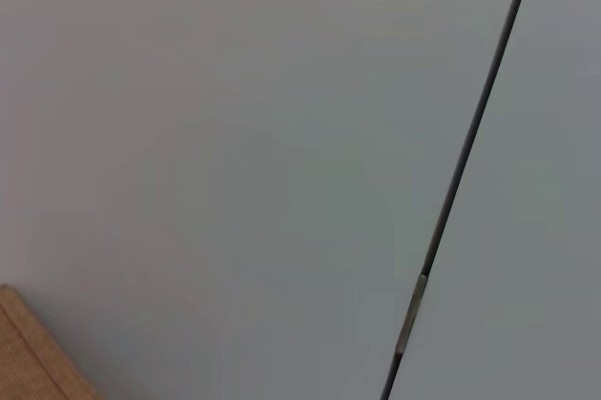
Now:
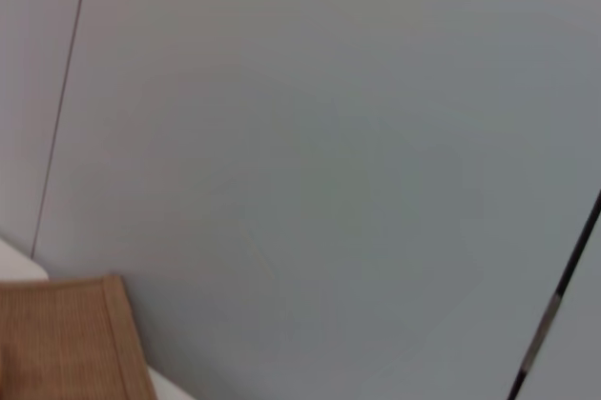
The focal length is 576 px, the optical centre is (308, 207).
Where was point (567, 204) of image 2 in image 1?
[426, 188]
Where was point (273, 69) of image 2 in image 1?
[146, 67]
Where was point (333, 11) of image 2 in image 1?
[200, 7]
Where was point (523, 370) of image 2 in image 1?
[398, 352]
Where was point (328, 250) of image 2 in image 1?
[212, 248]
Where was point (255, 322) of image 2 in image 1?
[145, 328]
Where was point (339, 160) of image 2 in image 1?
[216, 157]
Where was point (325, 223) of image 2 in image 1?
[208, 221]
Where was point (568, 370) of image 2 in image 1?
[437, 348]
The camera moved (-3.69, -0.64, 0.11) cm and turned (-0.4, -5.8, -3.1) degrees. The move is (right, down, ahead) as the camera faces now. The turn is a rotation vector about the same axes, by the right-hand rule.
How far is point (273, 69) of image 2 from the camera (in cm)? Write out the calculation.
Match in image 1: (146, 67)
Lens distortion: small
Corrected for the turn = (146, 67) rotated by (0.4, 5.8, 3.1) degrees = (215, 59)
Disparity in x = 215 − 273 = -58 px
Pixels from centre = 215 − 308 = -93 px
Depth = (focal length × move right − pixels from centre × move ahead) ÷ disparity = (576 × (-3.69) − (-93) × 0.11) ÷ (-58) = (-2125.44 − (-10.23)) ÷ (-58) = -2115.21 ÷ (-58) = 36.5 cm
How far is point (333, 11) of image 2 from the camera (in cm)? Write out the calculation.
Match in image 1: (200, 7)
Lens distortion: small
Corrected for the turn = (200, 7) rotated by (0.4, 5.8, 3.1) degrees = (270, 1)
Disparity in x = 270 − 333 = -63 px
Pixels from centre = 270 − 308 = -38 px
Depth = (focal length × move right − pixels from centre × move ahead) ÷ disparity = (576 × (-3.69) − (-38) × 0.11) ÷ (-63) = (-2125.44 − (-4.18)) ÷ (-63) = -2121.26 ÷ (-63) = 33.7 cm
